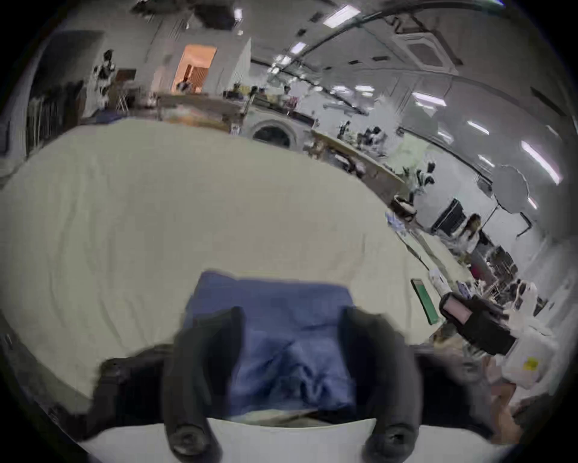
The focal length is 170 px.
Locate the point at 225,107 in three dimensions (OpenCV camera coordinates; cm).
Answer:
(-53.6, -105.1, 114.0)

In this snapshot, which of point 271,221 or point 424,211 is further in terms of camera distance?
point 424,211

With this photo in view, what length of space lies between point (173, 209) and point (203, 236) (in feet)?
0.293

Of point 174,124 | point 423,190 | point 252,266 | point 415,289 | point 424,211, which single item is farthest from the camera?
point 424,211

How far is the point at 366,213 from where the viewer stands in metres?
0.703

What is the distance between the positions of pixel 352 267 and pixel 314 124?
1.458 meters

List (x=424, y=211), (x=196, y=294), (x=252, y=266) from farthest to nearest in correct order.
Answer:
(x=424, y=211), (x=252, y=266), (x=196, y=294)

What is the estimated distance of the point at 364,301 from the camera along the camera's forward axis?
0.302m

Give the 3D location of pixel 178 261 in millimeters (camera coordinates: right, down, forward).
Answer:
(-158, 41, 209)

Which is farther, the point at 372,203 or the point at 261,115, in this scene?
the point at 261,115

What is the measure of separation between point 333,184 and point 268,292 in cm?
72.2

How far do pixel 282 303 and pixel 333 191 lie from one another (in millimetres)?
621

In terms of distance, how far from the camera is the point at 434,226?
3592 mm

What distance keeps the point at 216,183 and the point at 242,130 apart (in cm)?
113.5

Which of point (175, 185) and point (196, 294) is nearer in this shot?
point (196, 294)

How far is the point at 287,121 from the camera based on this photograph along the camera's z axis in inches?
49.97

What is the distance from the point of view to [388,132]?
5.224m

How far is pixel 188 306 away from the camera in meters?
0.171

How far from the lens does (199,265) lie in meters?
0.222

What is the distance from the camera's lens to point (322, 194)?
64.0cm

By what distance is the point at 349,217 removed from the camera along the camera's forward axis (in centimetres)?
57.8

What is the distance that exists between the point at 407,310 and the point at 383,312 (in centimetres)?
10.7

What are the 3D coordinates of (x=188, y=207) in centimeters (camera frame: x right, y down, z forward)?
(-19.7, -4.8, 29.6)
